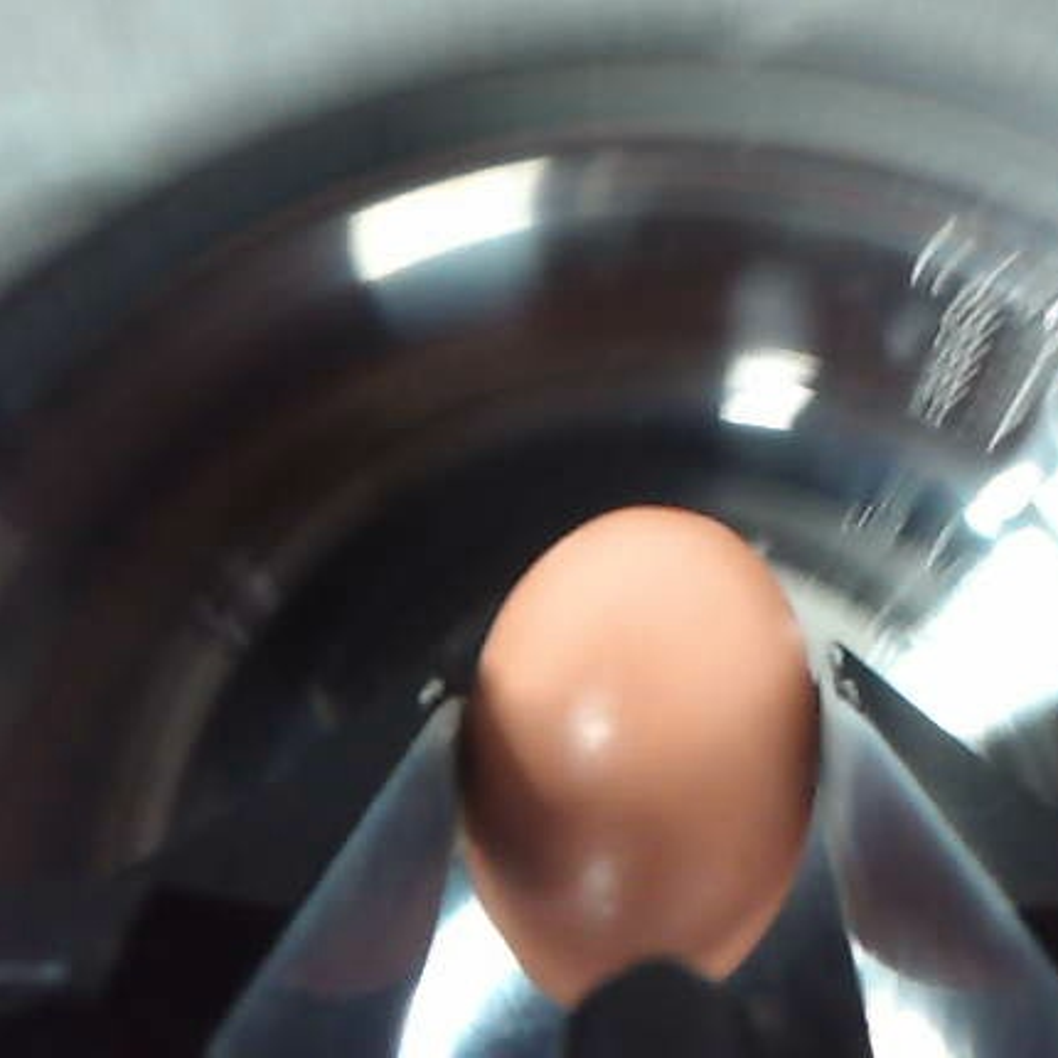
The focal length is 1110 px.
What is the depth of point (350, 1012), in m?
0.09
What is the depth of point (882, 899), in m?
0.10
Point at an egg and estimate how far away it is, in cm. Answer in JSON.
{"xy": [640, 719], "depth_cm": 10.8}
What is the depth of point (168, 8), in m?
0.36
